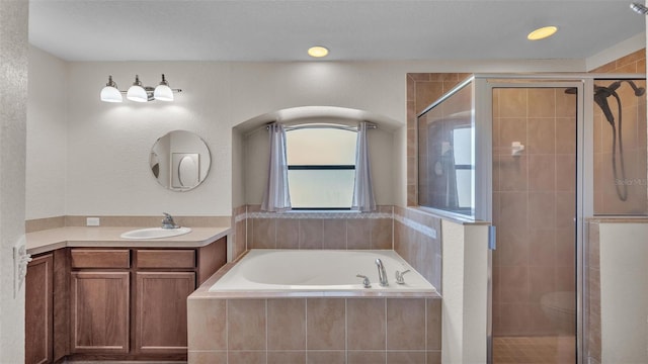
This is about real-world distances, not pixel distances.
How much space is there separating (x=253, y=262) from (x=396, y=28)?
7.54 ft

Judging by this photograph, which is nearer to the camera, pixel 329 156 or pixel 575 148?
pixel 575 148

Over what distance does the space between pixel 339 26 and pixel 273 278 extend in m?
2.27

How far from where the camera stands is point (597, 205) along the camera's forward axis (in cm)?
182

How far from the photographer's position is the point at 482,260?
1.76m

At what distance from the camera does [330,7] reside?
1964mm

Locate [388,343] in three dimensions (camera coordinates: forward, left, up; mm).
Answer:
(1995, -412, -1035)

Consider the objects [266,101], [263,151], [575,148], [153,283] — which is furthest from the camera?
[263,151]

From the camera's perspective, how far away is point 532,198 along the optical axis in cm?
183

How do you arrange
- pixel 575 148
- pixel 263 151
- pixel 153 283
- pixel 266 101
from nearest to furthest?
pixel 575 148
pixel 153 283
pixel 266 101
pixel 263 151

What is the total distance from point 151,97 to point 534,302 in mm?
3311

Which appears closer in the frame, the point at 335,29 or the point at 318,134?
the point at 335,29

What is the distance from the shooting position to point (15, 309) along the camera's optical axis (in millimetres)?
898

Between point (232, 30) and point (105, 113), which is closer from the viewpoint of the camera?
point (232, 30)

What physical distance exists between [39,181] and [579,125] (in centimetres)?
401

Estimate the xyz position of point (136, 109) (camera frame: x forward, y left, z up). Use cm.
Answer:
(288, 174, 67)

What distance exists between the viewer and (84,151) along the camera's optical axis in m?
2.89

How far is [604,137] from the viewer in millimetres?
1810

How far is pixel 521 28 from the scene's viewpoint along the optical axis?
2.24 m

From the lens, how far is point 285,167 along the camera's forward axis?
10.9ft

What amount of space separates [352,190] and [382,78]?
4.06 feet

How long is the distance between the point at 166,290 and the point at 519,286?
2.31 metres

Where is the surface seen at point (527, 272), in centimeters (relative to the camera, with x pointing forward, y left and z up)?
(183, -119, -53)
